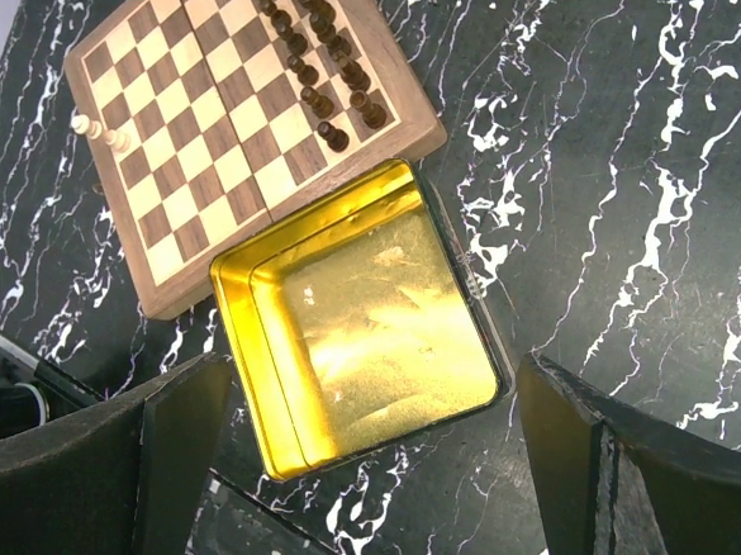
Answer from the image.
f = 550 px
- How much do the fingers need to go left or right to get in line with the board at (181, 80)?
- left 17.2 cm
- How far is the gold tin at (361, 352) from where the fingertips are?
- 25.9 cm
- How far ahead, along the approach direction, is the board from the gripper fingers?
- 36.6 cm
